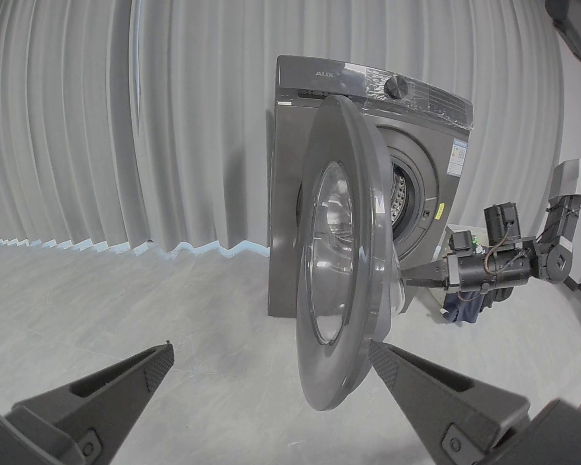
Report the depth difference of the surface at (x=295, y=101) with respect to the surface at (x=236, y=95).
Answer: Around -41.0 cm.
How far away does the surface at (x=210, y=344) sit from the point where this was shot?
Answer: Around 63.6 cm.
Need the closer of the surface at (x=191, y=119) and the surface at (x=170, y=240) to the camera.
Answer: The surface at (x=191, y=119).
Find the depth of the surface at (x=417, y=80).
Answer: Around 44.6 cm.
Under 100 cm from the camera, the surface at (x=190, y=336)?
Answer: Yes.
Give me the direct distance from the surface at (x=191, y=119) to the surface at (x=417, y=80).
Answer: Around 93.7 cm.
